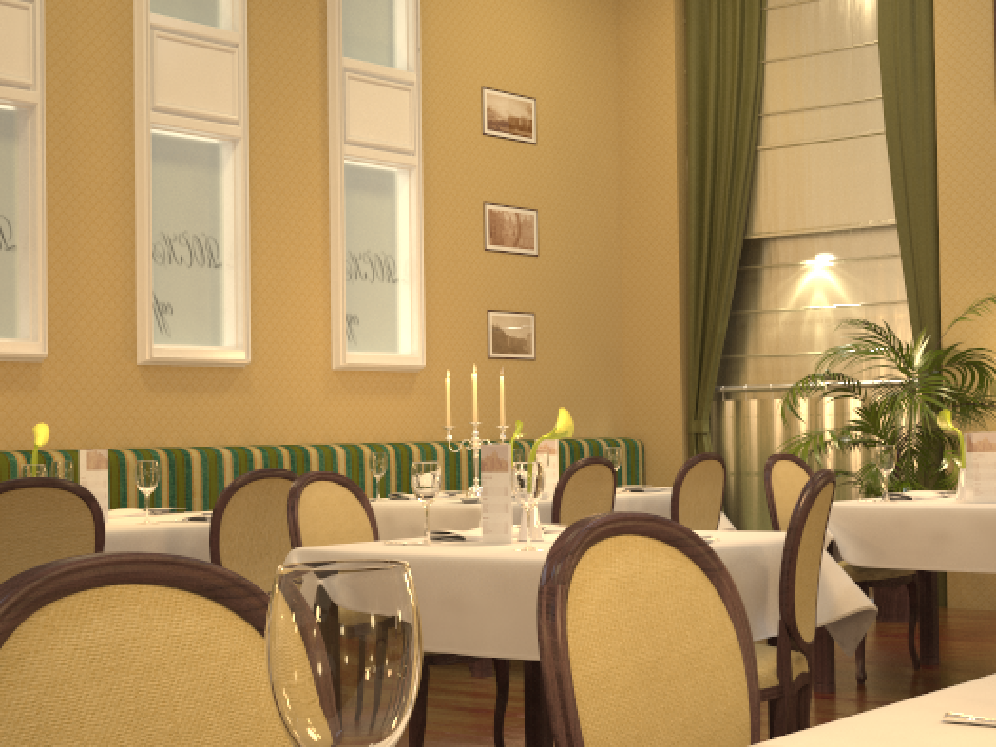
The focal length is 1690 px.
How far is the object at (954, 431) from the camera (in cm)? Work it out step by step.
Opposite edges: (944, 410), (964, 499)
Real size ≈ 37.6 cm
Size in pixels = √((964 - 944)² + (499 - 410)²) = 91 px
Depth = focal length × real size / size in pixels = 1690 × 37.6 / 91 = 698.3 cm
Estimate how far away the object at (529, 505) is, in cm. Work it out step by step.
Opposite edges: (525, 462), (524, 546)
Real size ≈ 21.8 cm
Size in pixels = √((525 - 524)² + (546 - 462)²) = 84 px
Depth = focal length × real size / size in pixels = 1690 × 21.8 / 84 = 438.6 cm
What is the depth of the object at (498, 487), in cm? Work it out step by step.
Opposite edges: (495, 442), (497, 544)
Real size ≈ 28.3 cm
Size in pixels = √((497 - 495)² + (544 - 442)²) = 102 px
Depth = focal length × real size / size in pixels = 1690 × 28.3 / 102 = 468.9 cm
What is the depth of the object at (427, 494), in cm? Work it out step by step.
Opposite edges: (425, 460), (425, 540)
Real size ≈ 22.6 cm
Size in pixels = 540 - 460 = 80 px
Depth = focal length × real size / size in pixels = 1690 × 22.6 / 80 = 477.4 cm
